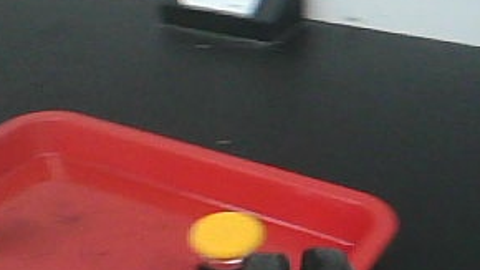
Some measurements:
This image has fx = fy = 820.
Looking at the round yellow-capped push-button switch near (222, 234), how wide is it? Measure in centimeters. roughly 4.0 centimeters
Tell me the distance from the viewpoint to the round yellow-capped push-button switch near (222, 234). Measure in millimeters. Estimated at 446 millimeters.
